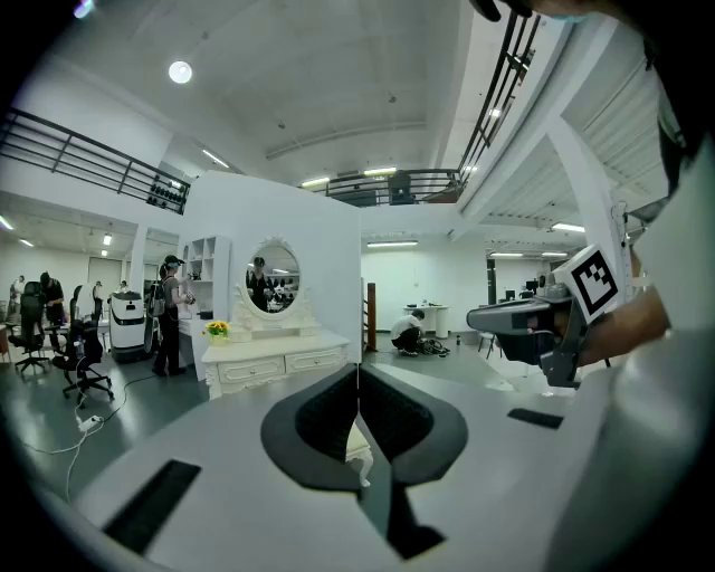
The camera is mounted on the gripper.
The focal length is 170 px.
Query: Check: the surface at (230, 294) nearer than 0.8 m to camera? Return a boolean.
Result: false
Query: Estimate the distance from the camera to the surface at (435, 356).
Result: about 2.70 m
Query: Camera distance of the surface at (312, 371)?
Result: about 1.06 m
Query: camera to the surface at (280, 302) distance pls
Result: about 1.38 m
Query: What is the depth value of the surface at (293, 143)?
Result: about 4.36 m
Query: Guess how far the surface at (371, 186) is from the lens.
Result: about 3.57 m
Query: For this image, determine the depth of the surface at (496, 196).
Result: about 1.72 m
